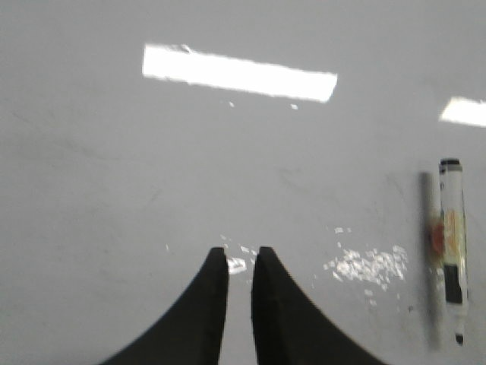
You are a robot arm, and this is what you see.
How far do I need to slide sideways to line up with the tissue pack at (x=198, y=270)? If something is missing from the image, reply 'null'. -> null
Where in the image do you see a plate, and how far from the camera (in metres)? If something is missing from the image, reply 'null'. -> null
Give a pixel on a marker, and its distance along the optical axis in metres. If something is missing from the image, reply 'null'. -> (x=453, y=243), 0.284 m
